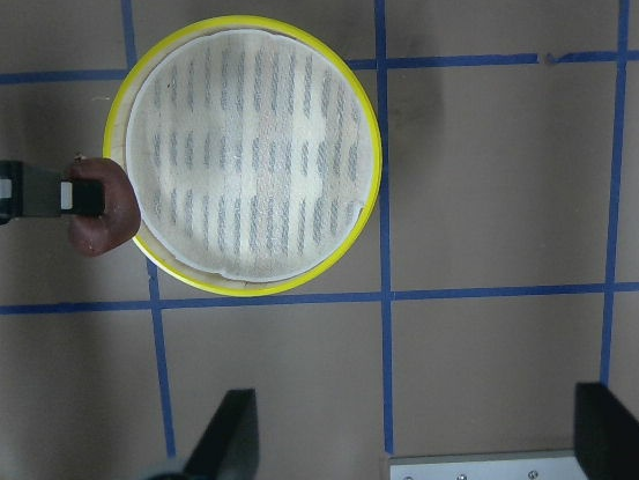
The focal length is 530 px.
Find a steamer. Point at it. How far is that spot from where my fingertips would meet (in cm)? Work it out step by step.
Where the fingertips would meet: pixel (412, 399), depth: about 16.0 cm
Steamer: pixel (249, 185), depth: about 45.7 cm
Forward = object depth - fingertip depth = 45.7 - 16.0 = 29.7 cm
Right of the fingertips: about -12.0 cm
Down from the fingertips: about -7.1 cm
Distance = sqrt(forward^2 + right^2 + down^2) = sqrt(29.7^2 + (-12.0)^2 + (-7.1)^2) = 32.8 cm
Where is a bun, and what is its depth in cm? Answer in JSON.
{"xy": [101, 221], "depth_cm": 35.5}
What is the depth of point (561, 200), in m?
0.551
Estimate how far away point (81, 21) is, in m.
0.514
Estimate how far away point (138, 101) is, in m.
0.427
